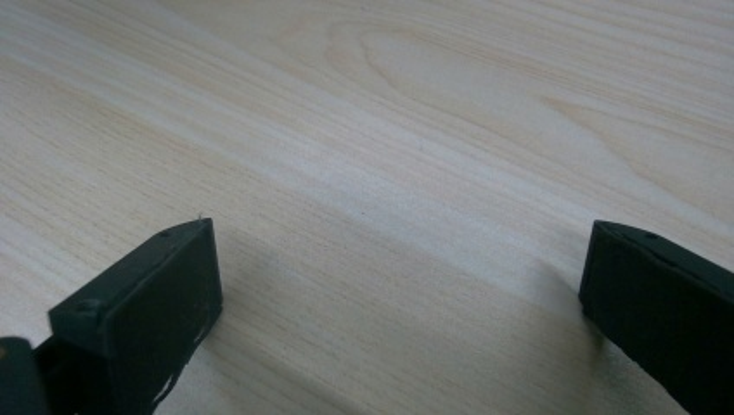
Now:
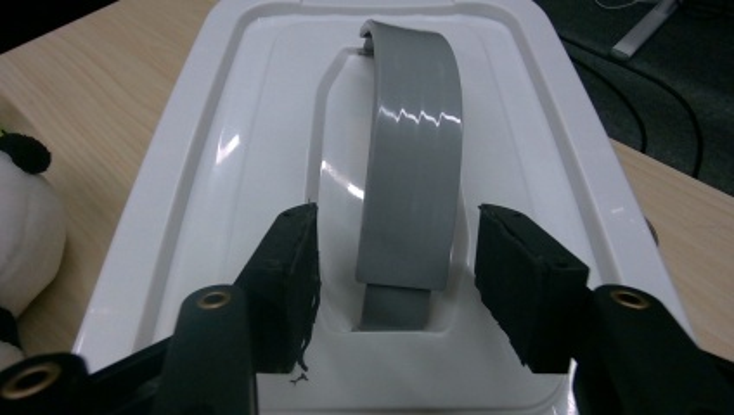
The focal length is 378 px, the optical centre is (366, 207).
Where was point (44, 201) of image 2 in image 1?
out of view
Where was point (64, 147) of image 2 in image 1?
out of view
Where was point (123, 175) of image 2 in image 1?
out of view
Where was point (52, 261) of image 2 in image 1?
out of view
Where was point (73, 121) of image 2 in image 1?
out of view
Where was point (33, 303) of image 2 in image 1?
out of view
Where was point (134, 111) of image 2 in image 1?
out of view
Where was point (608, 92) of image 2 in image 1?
out of view
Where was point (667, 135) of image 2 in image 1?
out of view
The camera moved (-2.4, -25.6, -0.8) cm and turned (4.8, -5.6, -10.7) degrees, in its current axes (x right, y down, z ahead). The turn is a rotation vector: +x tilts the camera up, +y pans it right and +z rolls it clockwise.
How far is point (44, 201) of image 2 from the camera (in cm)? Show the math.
Same point in image 1: out of view, so can't triangulate
Estimated depth ≈ 21.5 cm
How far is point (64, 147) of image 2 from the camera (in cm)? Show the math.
Same point in image 1: out of view, so can't triangulate
Estimated depth ≈ 31.0 cm
